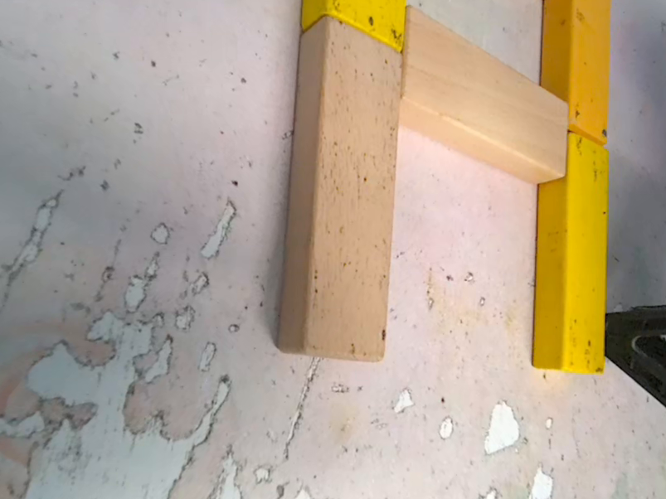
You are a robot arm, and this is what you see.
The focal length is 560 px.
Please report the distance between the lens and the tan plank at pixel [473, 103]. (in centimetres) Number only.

19.0

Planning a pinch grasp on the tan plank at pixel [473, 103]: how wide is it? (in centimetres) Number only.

3.4

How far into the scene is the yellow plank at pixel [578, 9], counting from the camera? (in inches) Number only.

9.1

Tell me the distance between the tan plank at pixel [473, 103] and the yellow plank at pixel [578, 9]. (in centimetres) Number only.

8.4

